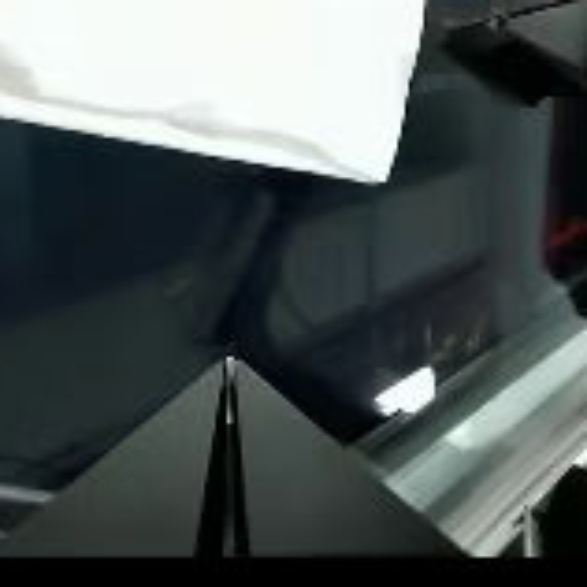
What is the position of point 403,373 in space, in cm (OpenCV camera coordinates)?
(7.4, 5.4, 61.6)

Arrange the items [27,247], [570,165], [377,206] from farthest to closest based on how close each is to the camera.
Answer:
[570,165], [377,206], [27,247]

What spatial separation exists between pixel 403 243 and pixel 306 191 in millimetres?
111

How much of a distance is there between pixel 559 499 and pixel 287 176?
1.423ft

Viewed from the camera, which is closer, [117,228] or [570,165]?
[117,228]

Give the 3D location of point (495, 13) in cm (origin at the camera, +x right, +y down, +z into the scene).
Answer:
(14.2, -19.7, 63.1)

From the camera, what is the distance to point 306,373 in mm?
527

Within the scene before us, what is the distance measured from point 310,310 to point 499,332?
0.833ft

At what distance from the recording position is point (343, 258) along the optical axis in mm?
538

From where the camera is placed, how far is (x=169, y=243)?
421 millimetres

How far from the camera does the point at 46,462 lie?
1.260 feet

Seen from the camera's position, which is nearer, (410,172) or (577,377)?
(410,172)

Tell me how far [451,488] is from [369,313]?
17.9cm

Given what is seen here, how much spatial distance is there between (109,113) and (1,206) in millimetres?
58

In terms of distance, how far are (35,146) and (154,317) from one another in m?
0.105

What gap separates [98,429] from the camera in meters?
0.405

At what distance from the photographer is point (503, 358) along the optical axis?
0.733 meters

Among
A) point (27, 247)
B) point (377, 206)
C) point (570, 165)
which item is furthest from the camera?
point (570, 165)

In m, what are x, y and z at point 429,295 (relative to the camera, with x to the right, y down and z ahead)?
(0.093, 0.001, 0.627)

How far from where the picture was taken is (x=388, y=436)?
0.614m

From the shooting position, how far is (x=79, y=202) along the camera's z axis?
37.6 centimetres

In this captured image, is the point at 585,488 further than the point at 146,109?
Yes

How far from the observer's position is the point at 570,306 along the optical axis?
2.667 feet
